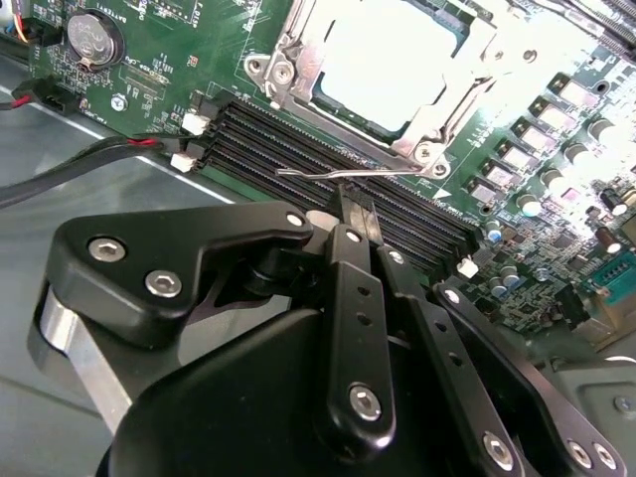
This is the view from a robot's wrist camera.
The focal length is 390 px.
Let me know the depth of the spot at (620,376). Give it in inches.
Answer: 6.6 in.
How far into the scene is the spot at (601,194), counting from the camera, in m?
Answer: 0.177 m.
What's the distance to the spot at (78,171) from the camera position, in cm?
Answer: 13.9 cm.
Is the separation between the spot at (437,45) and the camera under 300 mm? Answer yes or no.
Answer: Yes.
